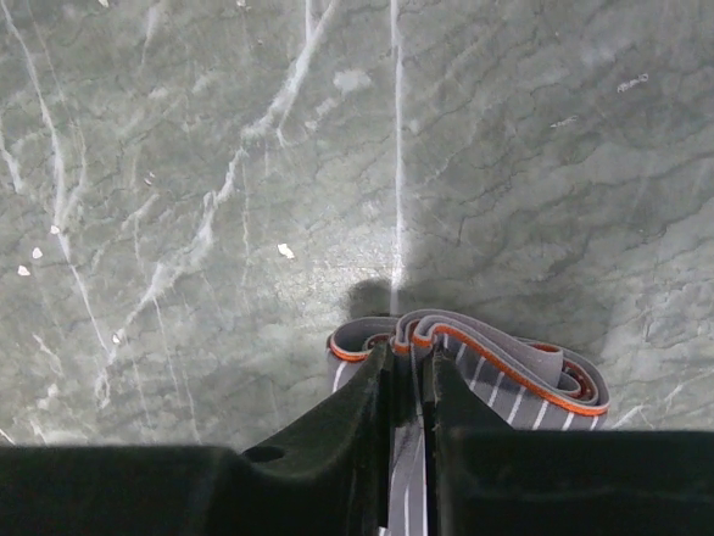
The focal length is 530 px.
To grasp the striped underwear, the jaws have to slide right.
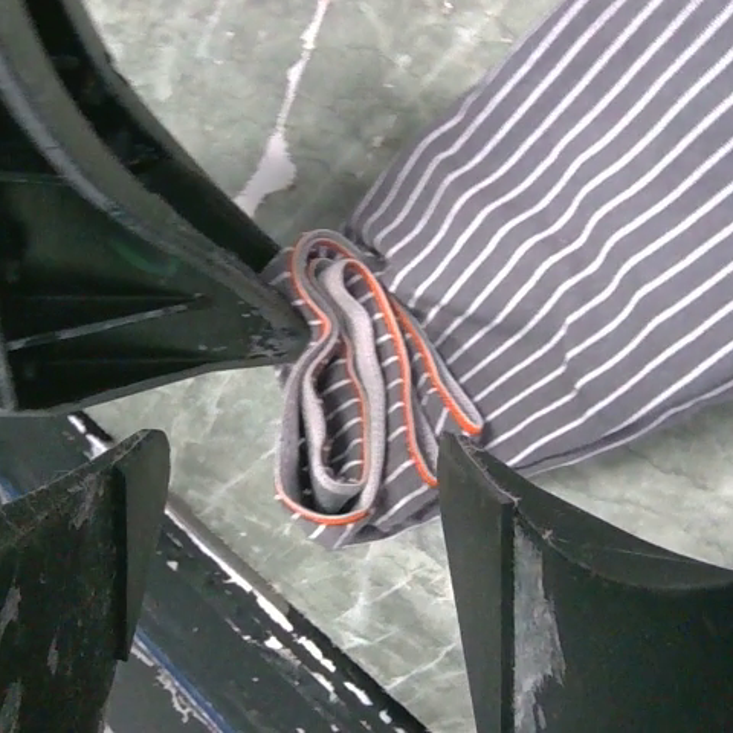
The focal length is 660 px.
To grasp the cloth at column 661, row 228, the jaws have to slide right.
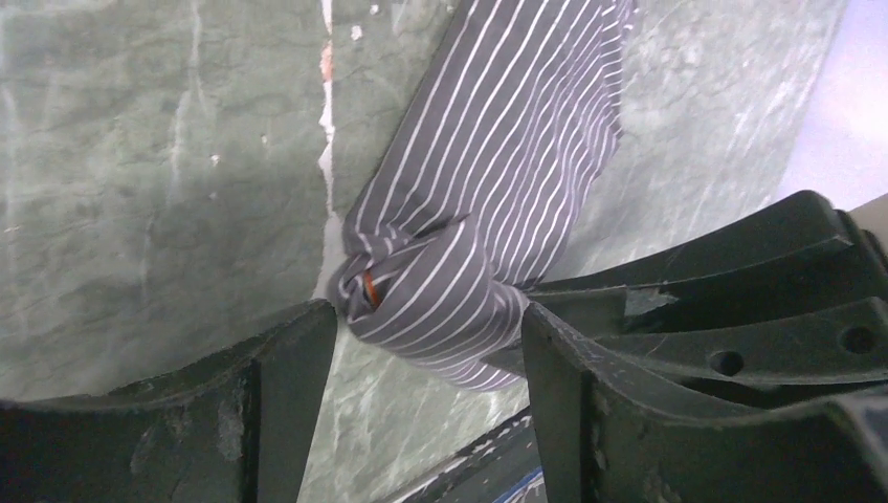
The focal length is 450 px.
To grasp the cloth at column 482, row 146, the jaws have to slide right.
